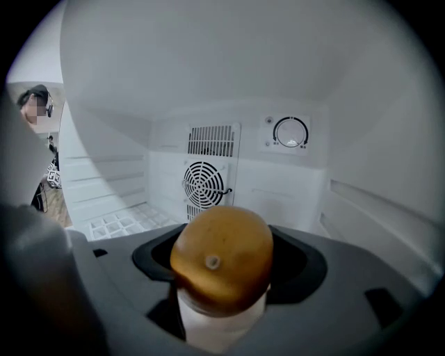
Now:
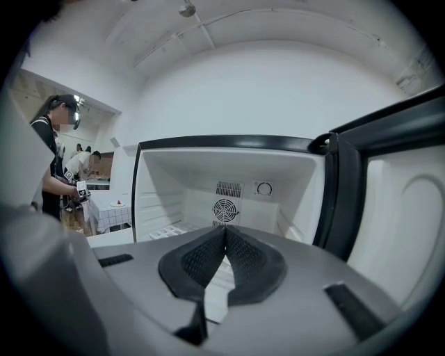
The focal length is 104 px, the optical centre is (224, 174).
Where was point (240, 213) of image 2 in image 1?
[233, 191]
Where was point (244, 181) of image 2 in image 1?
[241, 120]
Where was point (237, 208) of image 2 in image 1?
[226, 180]
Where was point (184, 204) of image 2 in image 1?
[149, 178]
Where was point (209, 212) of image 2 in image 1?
[178, 188]
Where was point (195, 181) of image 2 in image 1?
[159, 137]
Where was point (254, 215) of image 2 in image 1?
[264, 198]
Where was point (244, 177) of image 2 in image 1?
[240, 110]
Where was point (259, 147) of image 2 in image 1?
moved
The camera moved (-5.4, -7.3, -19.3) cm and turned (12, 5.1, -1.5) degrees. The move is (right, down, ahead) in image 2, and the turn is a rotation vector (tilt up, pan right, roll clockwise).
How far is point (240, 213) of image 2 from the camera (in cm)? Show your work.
Match in image 1: (233, 191)
Lens distortion: small
Without the rotation = (233, 191) rotated by (-12, -5.1, 1.5) degrees = (223, 215)
Parallax in x = 223 - 240 = -17 px
Pixels from centre = 223 - 224 = -1 px
Depth = (focal length * move right - pixels from centre * move ahead) / parallax = (104 * (-5.4) - (-1) * (-19.3)) / (-17) = (-561.6 - 19.3) / (-17) = -580.9 / (-17) = 34.2 cm
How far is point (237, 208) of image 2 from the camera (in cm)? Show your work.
Match in image 1: (226, 180)
Lens distortion: small
Without the rotation = (226, 180) rotated by (-12, -5.1, 1.5) degrees = (216, 202)
Parallax in x = 216 - 237 = -21 px
Pixels from centre = 216 - 224 = -8 px
Depth = (focal length * move right - pixels from centre * move ahead) / parallax = (104 * (-5.4) - (-8) * (-19.3)) / (-21) = (-561.6 - 154.4) / (-21) = -716 / (-21) = 34.1 cm
